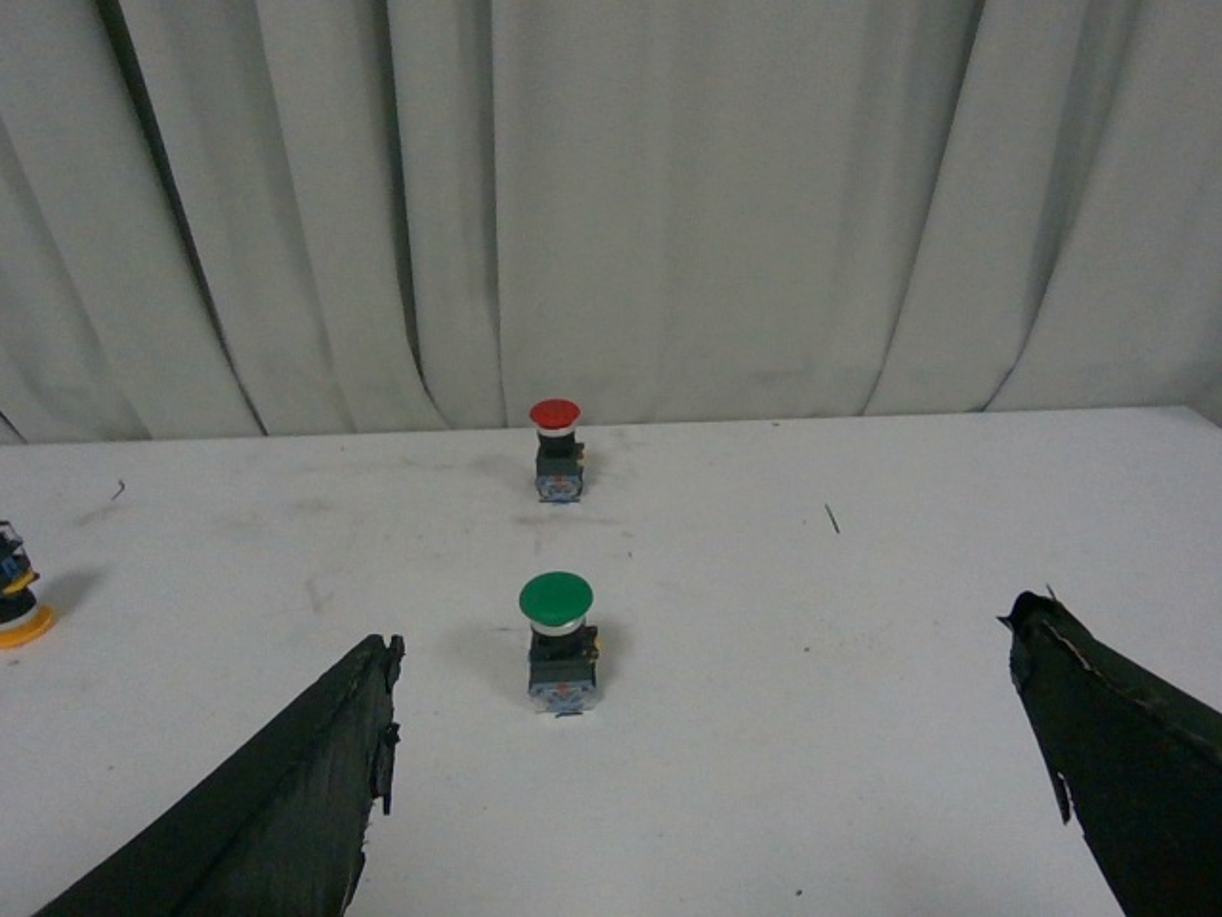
- the green button near 554,600 grip opening (centimetres): 3.7
